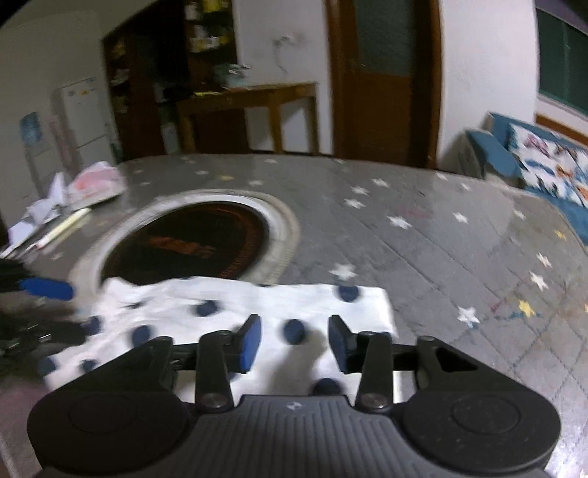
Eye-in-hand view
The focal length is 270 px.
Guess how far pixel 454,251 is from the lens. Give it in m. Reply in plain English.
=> 0.27 m, roughly.
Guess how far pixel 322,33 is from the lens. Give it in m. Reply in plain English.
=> 1.55 m, roughly.
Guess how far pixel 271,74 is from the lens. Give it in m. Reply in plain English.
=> 1.93 m, roughly.
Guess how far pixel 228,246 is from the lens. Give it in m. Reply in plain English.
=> 0.31 m, roughly.
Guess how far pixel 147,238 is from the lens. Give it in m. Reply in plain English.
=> 0.35 m, roughly.
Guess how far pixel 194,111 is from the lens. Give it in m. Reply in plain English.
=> 1.55 m, roughly.
